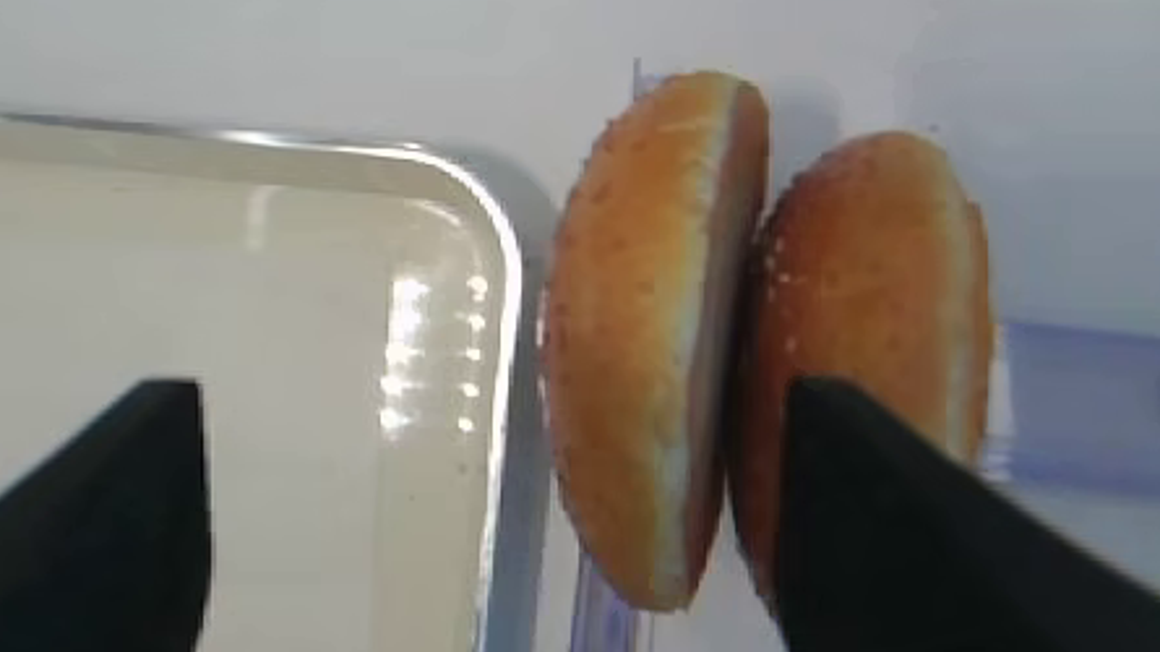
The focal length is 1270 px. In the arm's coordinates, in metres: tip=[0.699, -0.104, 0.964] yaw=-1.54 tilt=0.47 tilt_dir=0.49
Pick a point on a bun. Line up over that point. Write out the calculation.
Bun: pixel (658, 225)
Where the gripper would land: (584, 390)
Gap right in the picture ≈ 0.011 m
Gap up in the picture ≈ 0.025 m
Picture right, in the arm's axes = (cos(yaw), sin(yaw)) = (cos(-1.54), sin(-1.54)) = (0.031, -1.000)
Picture up, in the arm's axes = (-sin(yaw), cos(yaw)) = (1.000, 0.031)
Move = gap right · picture right + gap up · picture up = 0.011 · (0.031, -1.000) + 0.025 · (1.000, 0.031) = (0.025, -0.010) m
Target = tip + move = (0.699, -0.104) + (0.025, -0.010) = (0.724, -0.114) m
Distance to move = √(0.025² + (-0.010)²) = 0.027 m
Already lined up (within 0.02 m)? 0.027 ≥ 0.02, so no
